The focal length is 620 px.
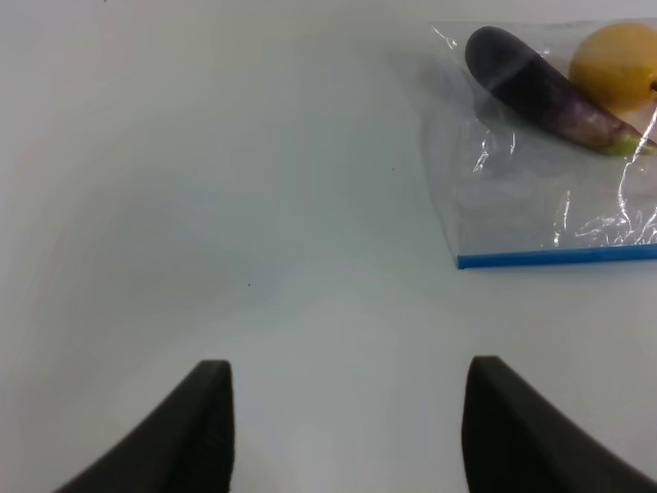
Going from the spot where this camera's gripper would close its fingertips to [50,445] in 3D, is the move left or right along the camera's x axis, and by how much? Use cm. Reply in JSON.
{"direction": "left", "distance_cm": 14.5}

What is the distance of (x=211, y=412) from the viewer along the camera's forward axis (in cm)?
10.3

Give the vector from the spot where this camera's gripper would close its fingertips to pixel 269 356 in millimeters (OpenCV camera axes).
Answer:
(-40, 29, 225)

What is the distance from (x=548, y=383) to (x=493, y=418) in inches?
10.23

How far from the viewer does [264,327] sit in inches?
14.17

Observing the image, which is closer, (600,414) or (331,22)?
(600,414)

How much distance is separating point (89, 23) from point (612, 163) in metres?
0.43

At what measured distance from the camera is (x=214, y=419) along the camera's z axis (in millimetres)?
105

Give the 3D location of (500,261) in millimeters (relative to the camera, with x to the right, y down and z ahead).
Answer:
(104, 7, 391)

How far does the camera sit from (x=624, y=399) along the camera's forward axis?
1.114ft

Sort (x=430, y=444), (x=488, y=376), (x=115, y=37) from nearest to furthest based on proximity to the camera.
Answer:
(x=488, y=376), (x=430, y=444), (x=115, y=37)

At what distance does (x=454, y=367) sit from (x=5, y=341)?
0.820ft

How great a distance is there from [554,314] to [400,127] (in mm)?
175

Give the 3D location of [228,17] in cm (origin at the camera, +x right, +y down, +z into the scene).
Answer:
(-9.0, -19.9, 53.6)

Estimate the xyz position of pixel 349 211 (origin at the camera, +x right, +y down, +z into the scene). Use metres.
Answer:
(0.010, -0.026, 0.412)

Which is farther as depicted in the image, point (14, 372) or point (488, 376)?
point (14, 372)

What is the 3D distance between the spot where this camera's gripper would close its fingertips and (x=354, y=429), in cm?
21.1

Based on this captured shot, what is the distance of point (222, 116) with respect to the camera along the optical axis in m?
0.46

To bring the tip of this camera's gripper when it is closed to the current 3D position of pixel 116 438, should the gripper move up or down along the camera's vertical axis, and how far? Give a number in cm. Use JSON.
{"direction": "down", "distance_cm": 6.4}

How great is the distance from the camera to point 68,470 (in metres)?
0.31

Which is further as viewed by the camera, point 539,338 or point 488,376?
point 539,338

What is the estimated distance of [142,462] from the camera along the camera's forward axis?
85mm

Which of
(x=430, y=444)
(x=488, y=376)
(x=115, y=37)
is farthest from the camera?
(x=115, y=37)

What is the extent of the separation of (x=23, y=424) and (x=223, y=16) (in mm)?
367

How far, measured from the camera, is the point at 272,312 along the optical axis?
1.200ft

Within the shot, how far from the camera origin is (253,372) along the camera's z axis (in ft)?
1.12

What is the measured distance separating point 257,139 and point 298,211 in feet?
0.24
